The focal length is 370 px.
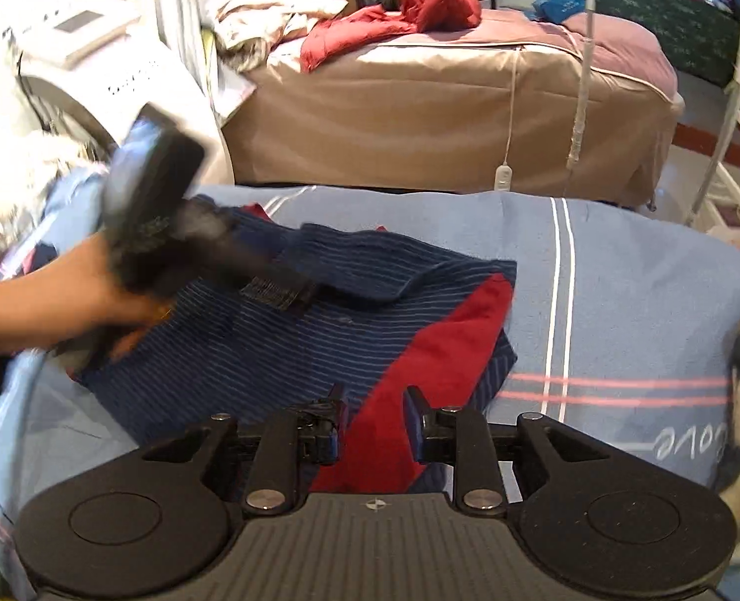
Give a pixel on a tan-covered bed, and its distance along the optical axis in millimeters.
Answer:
[451,91], 813 millimeters

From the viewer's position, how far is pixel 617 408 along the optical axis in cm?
18.2

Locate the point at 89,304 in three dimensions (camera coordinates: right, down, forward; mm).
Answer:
(-156, 1, 160)

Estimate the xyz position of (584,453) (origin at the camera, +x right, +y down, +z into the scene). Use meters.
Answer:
(0.049, 0.035, 0.068)

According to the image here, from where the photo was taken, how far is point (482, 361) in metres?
0.202

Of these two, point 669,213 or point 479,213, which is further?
point 669,213

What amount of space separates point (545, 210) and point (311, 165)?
0.935 meters

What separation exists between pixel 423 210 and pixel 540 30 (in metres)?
0.944

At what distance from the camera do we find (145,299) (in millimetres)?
180

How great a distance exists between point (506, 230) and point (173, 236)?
0.254m

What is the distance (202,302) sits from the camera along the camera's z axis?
26.4 centimetres

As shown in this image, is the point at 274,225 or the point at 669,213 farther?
the point at 669,213

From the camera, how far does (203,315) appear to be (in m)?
0.257

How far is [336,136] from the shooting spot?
99.8 cm

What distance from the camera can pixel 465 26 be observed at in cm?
77.7

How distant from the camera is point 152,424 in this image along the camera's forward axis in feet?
0.674

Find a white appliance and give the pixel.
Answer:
(101, 67)

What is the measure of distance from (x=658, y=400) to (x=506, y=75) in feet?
2.797

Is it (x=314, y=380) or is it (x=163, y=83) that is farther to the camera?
(x=163, y=83)
